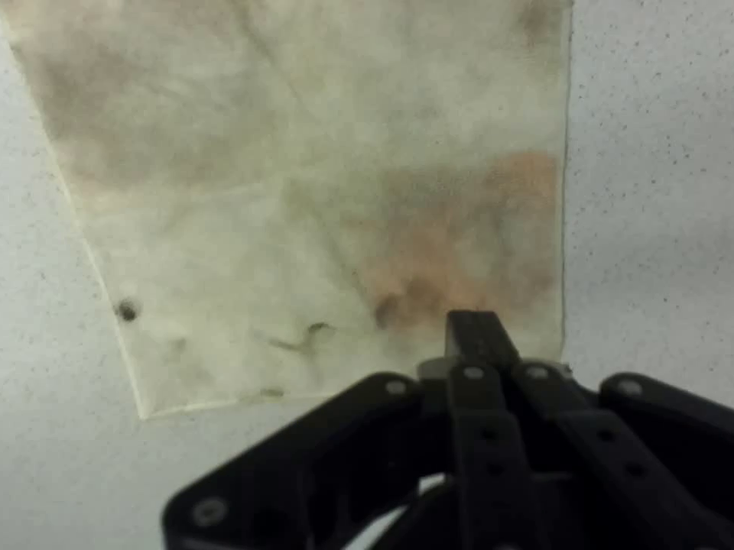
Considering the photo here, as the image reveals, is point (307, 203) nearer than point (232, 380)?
Yes

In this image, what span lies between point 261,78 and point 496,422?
256 millimetres

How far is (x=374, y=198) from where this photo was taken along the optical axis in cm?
32.8

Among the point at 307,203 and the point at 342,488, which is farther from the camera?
the point at 307,203

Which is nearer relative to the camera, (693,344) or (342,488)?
(342,488)

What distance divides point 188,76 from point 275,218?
0.09m

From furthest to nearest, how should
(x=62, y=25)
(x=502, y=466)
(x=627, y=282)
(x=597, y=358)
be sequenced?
(x=597, y=358), (x=627, y=282), (x=62, y=25), (x=502, y=466)

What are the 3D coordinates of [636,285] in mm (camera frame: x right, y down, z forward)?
(171, 7, 356)

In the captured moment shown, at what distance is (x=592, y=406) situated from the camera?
0.384 feet

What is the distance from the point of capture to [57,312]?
1.218 feet

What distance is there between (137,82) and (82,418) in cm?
24.9

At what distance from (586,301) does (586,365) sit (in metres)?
0.05

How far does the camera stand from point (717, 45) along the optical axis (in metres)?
0.29

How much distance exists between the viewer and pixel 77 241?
1.142 feet

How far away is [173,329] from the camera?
37.5cm

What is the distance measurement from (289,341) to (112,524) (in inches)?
9.55

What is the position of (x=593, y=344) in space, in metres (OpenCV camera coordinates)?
(0.152, 0.046, 0.376)

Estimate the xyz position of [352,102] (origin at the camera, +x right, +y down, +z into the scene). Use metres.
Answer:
(-0.008, -0.095, 0.308)

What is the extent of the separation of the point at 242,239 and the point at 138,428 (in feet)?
0.59

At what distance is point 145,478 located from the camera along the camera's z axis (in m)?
0.44

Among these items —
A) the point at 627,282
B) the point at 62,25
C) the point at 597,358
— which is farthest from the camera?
the point at 597,358

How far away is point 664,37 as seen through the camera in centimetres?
29.2

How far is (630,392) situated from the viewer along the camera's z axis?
0.12m
